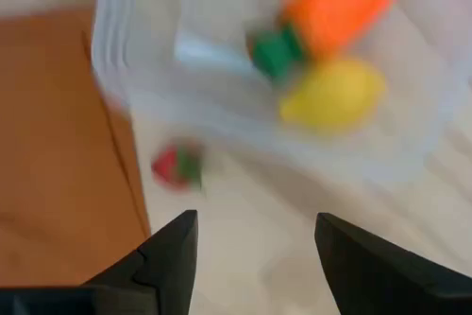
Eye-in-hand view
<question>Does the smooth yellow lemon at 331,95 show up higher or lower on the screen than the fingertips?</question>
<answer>higher</answer>
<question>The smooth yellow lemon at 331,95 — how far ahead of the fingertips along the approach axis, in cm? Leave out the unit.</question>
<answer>7.7</answer>
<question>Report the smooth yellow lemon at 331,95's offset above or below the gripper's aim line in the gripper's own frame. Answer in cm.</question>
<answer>up: 3.7</answer>
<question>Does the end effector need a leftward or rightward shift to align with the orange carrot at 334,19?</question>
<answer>right</answer>
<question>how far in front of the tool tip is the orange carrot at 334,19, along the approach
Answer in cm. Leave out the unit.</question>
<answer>7.8</answer>
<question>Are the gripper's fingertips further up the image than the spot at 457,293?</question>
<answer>yes</answer>
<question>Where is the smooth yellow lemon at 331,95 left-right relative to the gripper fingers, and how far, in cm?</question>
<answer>right: 4.8</answer>
